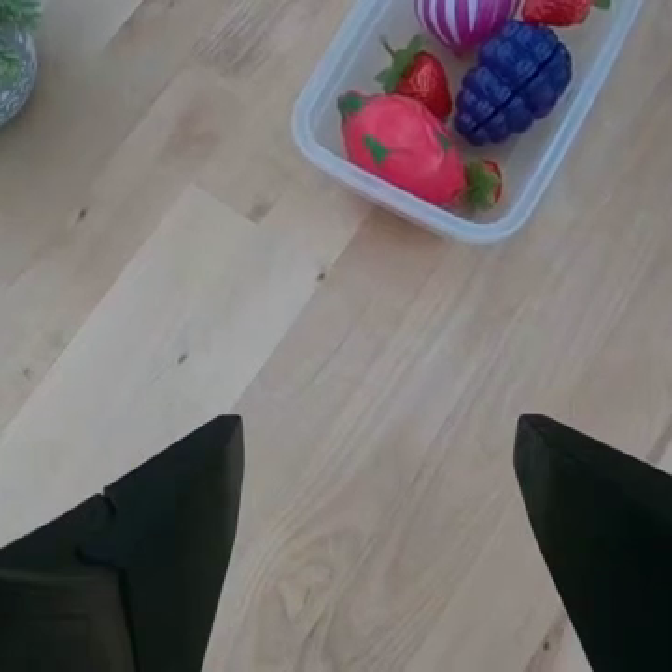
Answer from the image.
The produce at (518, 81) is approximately 44 mm in width.
